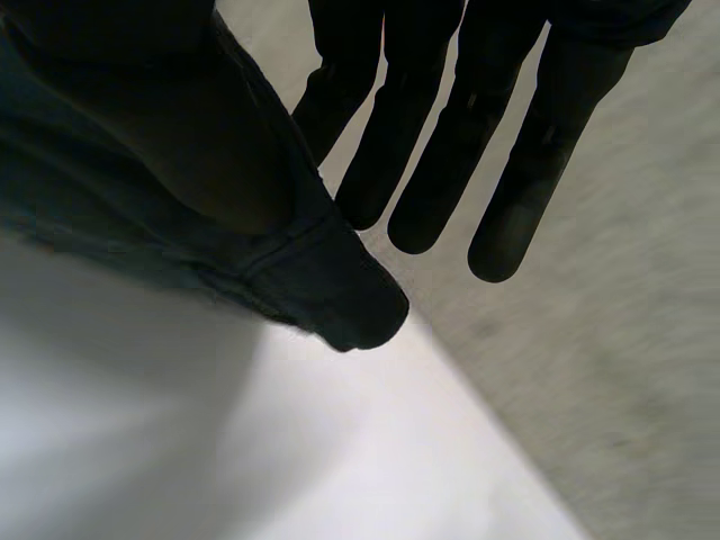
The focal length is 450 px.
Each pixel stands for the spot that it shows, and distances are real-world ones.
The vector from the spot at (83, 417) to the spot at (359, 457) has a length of 0.195 m.
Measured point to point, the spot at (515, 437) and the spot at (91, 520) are 0.518 m apart.
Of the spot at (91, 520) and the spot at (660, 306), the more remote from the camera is the spot at (660, 306).
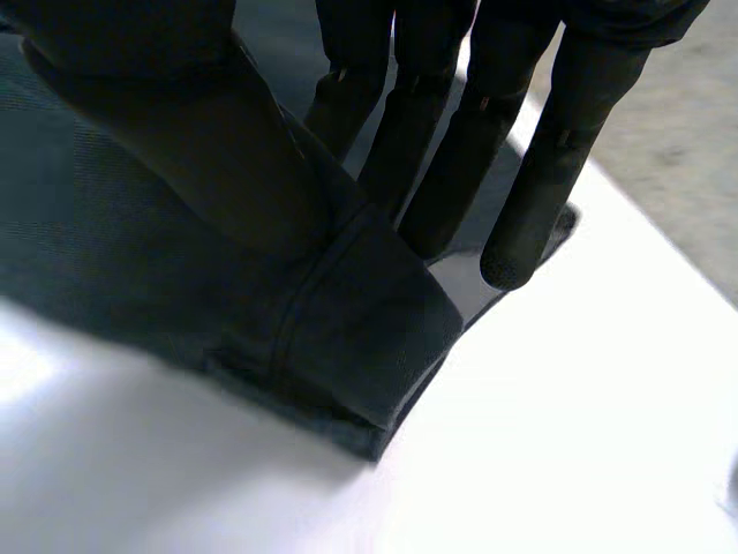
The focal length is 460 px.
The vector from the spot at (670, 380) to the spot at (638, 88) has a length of 0.404 m.
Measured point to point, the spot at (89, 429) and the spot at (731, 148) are 0.684 m apart.
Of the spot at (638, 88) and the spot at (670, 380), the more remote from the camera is the spot at (638, 88).
